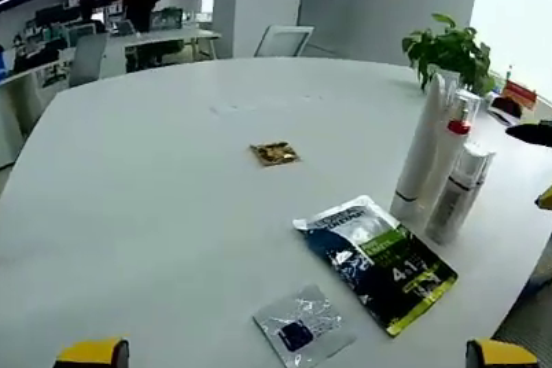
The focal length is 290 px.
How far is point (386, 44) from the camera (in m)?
2.52
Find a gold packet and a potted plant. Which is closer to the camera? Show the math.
Gold packet: at (273, 153), depth ≈ 44.4 cm
Potted plant: at (449, 51), depth ≈ 80.6 cm
Depths: 44.4 < 80.6
Answer: gold packet
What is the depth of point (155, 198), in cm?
33.5
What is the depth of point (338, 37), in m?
2.96
